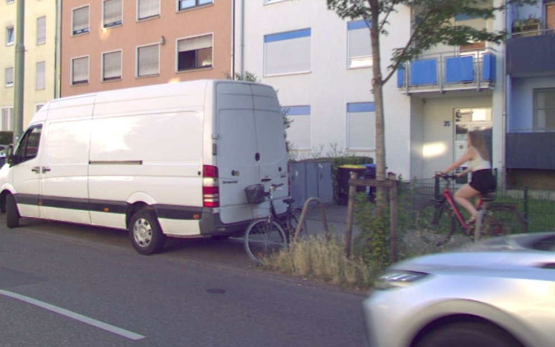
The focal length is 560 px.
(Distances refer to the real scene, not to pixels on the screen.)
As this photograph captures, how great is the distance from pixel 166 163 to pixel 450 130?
13328 millimetres

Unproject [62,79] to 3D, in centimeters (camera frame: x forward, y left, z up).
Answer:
(3104, 1234, 523)

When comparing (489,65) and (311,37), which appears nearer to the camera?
(489,65)

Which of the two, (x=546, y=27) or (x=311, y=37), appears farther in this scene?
(x=311, y=37)

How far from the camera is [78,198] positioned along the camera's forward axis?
9.54 meters

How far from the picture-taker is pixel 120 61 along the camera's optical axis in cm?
2810

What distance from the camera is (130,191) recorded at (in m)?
8.70

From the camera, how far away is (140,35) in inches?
1059

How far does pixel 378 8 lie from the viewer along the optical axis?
7.19m

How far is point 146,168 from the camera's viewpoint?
334 inches

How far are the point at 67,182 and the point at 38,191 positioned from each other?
103 cm

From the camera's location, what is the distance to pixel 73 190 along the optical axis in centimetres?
964

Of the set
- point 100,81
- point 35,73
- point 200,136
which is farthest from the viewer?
point 35,73

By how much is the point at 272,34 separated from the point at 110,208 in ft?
47.7

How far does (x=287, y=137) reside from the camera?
9.08m

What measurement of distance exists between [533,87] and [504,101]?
124 cm

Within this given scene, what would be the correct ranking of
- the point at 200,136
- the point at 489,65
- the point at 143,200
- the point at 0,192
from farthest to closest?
1. the point at 489,65
2. the point at 0,192
3. the point at 143,200
4. the point at 200,136

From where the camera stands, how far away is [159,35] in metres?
26.1

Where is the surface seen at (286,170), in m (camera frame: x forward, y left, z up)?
(9.01, -0.13, 0.05)

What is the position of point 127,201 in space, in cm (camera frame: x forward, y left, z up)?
(877, 239, -44)

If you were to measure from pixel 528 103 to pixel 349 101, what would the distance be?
5.60 metres

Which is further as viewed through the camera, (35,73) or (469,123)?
(35,73)

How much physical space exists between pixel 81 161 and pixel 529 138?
42.0 ft
